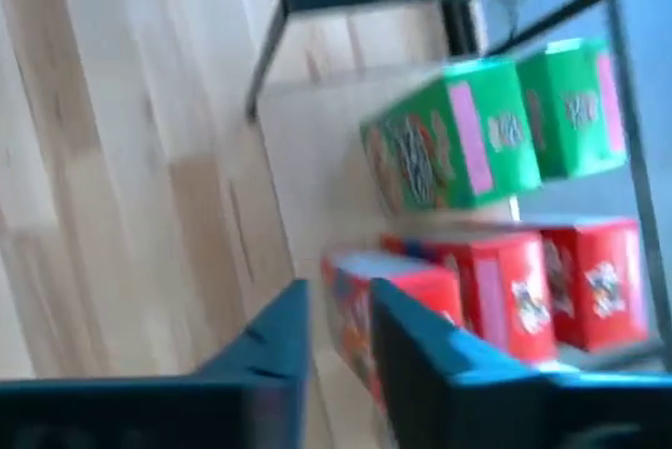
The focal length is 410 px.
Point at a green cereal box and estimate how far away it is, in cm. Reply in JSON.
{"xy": [447, 141], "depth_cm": 21.0}
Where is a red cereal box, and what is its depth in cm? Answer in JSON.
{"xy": [592, 262], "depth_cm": 22.3}
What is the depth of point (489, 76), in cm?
20.3
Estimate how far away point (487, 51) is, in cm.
36.7
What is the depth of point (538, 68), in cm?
21.7
